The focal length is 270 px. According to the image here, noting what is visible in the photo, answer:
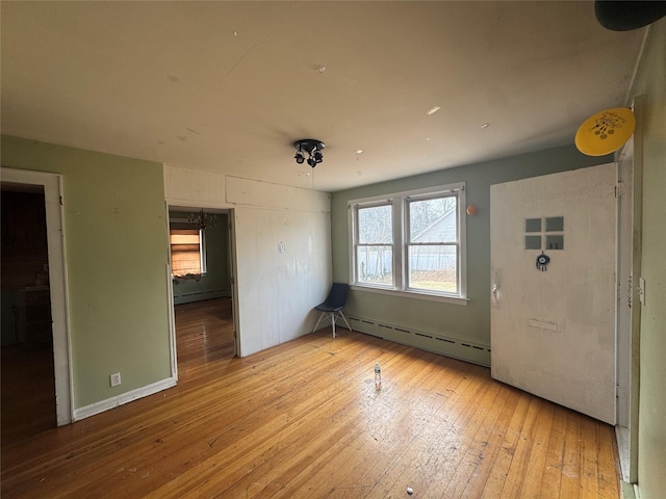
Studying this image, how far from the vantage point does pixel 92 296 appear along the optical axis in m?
2.48

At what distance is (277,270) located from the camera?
4.06m

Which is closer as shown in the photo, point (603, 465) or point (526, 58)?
point (526, 58)

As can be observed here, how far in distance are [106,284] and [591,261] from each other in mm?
4306

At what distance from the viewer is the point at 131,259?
2.72m

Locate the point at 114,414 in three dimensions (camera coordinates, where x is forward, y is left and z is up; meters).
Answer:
(2.47, 2.02, -1.53)

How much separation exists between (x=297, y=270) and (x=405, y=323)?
1855 mm

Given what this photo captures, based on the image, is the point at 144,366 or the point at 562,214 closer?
the point at 562,214

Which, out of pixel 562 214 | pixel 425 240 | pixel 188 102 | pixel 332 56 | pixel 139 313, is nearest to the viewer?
pixel 332 56

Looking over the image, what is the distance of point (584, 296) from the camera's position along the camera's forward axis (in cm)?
221

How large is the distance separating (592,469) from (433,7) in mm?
2782

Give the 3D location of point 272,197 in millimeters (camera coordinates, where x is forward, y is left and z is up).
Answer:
(3977, 909, 785)

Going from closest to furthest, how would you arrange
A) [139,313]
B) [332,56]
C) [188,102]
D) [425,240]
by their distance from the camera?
1. [332,56]
2. [188,102]
3. [139,313]
4. [425,240]

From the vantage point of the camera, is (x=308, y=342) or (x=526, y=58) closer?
(x=526, y=58)

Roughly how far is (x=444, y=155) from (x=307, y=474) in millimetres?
3030

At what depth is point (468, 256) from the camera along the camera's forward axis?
3.28 meters

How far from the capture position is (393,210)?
397 cm

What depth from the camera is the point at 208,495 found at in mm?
1622

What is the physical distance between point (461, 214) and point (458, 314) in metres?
1.26

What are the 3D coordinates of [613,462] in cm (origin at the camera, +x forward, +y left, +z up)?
(177, -187, -142)

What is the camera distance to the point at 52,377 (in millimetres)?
3240

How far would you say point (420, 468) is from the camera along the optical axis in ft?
5.83

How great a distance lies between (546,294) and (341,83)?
8.15ft
